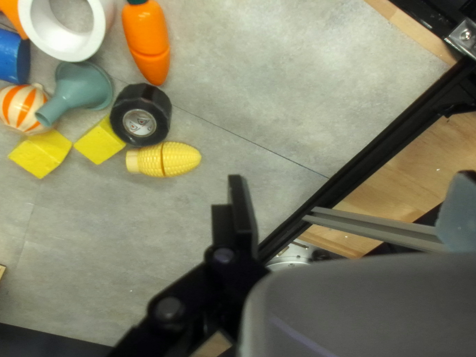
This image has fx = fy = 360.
true width of the black tape roll:
5.4 centimetres.
distance the black tape roll at (142, 108) to the orange toy carrot at (142, 14):
8.2 centimetres.
closer to camera (the orange toy carrot at (142, 14) vs the black tape roll):
The orange toy carrot.
